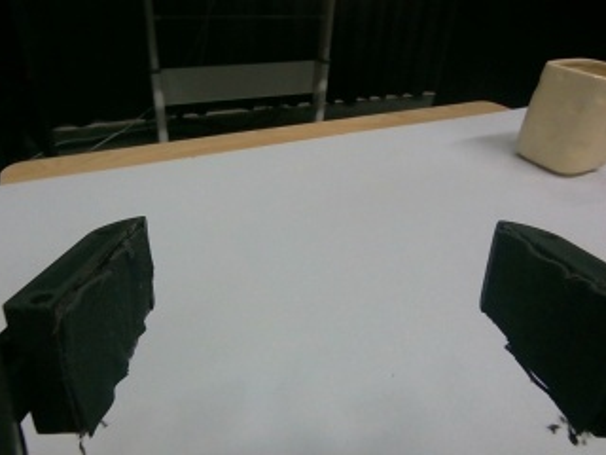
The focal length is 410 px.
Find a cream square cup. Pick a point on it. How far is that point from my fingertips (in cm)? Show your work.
Where the fingertips would meet: at (315, 255), depth ~ 11.4 cm
Cream square cup: at (586, 99), depth ~ 42.5 cm
Forward = object depth - fingertip depth = 42.5 - 11.4 = 31.1 cm
Right of the fingertips ~ 30.9 cm
Down from the fingertips ~ -14.2 cm
Total distance = sqrt(forward**2 + right**2 + down**2) = sqrt(31.1**2 + 30.9**2 + (-14.2)**2) = 46.1 cm
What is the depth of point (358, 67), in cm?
254.4
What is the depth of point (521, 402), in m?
0.23
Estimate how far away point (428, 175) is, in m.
0.46
